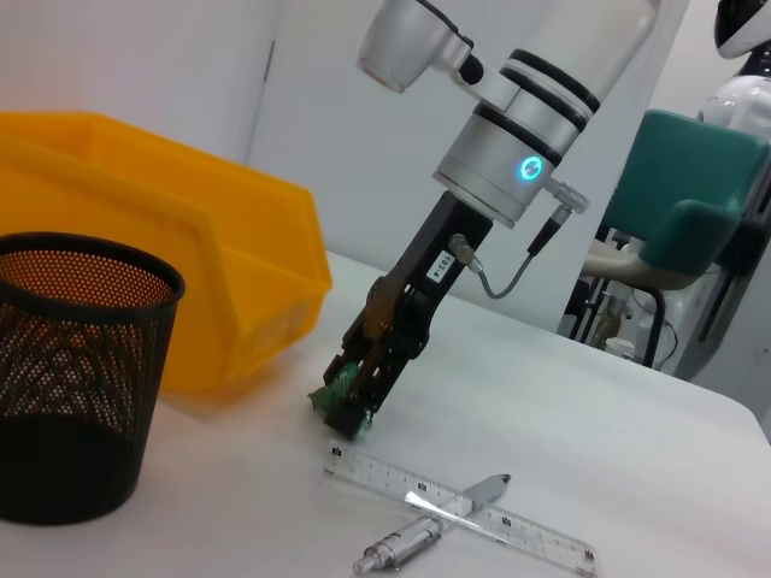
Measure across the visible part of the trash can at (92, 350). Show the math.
Physical size: about 12.7 cm
Edges: (92, 237), (92, 518)
Size in pixels = 518 - 237 = 281 px
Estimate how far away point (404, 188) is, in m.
0.83
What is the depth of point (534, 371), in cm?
66.0
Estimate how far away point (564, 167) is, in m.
0.78
